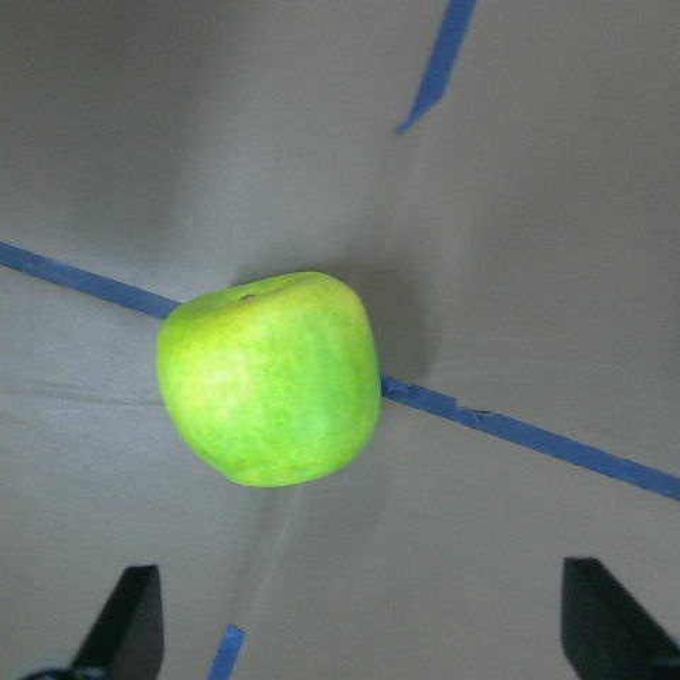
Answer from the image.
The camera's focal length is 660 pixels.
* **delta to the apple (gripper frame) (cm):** 2.5 left / 3.9 up / 5.5 forward
